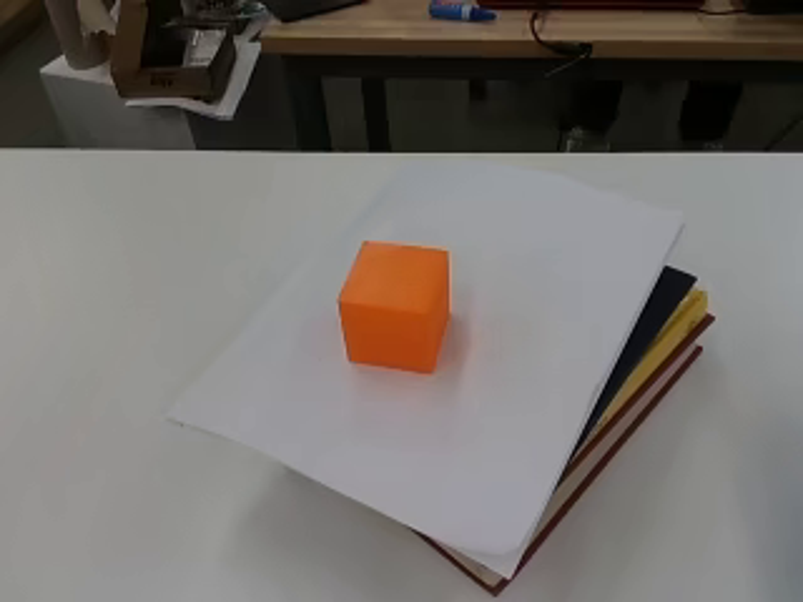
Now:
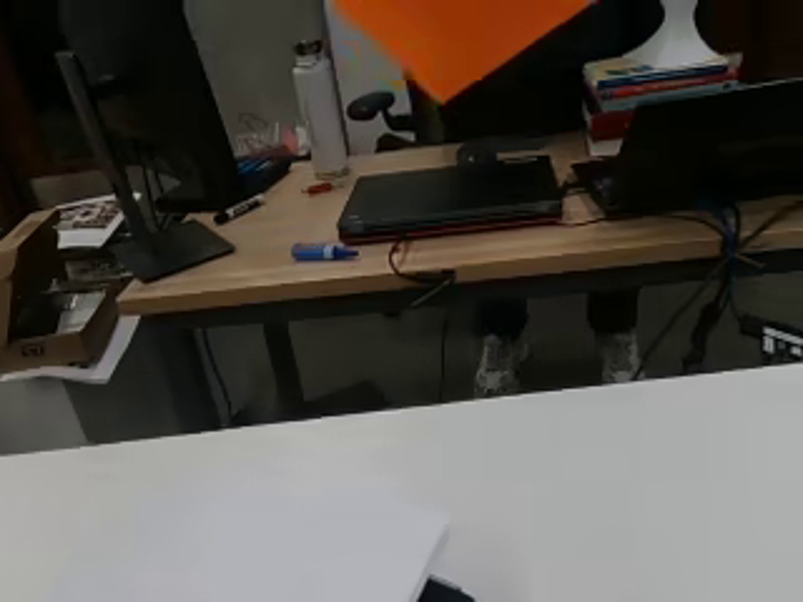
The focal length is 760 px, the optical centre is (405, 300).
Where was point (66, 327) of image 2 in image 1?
[191, 61]
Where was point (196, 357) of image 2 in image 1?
[322, 105]
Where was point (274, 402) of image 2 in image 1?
hidden
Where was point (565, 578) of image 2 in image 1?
[732, 289]
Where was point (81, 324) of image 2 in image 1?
[207, 60]
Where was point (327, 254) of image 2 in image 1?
[465, 14]
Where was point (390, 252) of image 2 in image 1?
[531, 19]
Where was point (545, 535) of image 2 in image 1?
[715, 259]
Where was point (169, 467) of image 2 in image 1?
[377, 176]
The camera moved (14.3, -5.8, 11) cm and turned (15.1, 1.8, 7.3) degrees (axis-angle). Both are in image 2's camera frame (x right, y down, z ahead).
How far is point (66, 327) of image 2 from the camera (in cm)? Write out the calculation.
In image 1: (191, 61)
Lens distortion: small
Corrected for the turn = (191, 61) rotated by (-15.1, -1.8, -7.3) degrees = (159, 296)
Shift in x = 159 - 66 = 93 px
Pixels from centre = 159 - 405 = -246 px
Depth = (focal length * move right - pixels from centre * move ahead) / shift = (760 * 14.3 - (-246) * 11) / 93 = (10868 - (-2706)) / 93 = 13574 / 93 = 146.0 cm
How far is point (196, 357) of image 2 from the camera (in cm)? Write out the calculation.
In image 1: (322, 105)
Lens distortion: small
Corrected for the turn = (322, 105) rotated by (-15.1, -1.8, -7.3) degrees = (290, 322)
Shift in x = 290 - 196 = 94 px
Pixels from centre = 290 - 405 = -115 px
Depth = (focal length * move right - pixels from centre * move ahead) / shift = (760 * 14.3 - (-115) * 11) / 94 = (10868 - (-1265)) / 94 = 12133 / 94 = 129.1 cm
